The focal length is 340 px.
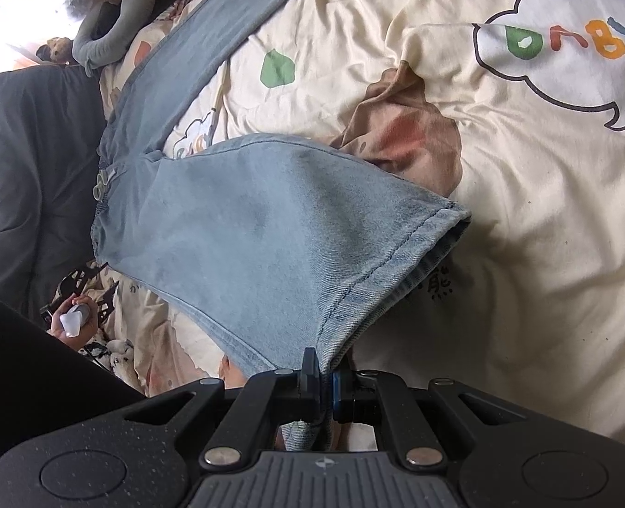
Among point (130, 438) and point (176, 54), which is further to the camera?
point (176, 54)

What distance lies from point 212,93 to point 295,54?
17.6 centimetres

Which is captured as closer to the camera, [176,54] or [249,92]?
[249,92]

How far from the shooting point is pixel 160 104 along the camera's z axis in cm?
59.3

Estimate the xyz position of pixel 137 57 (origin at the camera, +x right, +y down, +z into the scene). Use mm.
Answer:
(-437, -494, 666)

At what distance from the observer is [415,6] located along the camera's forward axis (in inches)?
9.58

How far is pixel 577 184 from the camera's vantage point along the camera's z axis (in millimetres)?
167

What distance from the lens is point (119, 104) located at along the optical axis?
72.4cm

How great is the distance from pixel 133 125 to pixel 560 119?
31.45 inches

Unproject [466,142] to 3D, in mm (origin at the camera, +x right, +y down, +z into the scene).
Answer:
(115, -86, 231)

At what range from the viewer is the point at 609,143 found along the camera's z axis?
148mm

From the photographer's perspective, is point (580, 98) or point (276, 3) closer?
point (580, 98)

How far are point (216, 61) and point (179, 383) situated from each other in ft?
1.68

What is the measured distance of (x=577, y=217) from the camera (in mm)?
166

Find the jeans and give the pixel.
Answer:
[246, 234]

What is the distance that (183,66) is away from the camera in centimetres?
54.9

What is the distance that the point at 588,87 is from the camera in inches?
6.01

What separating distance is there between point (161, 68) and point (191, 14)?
0.14 metres
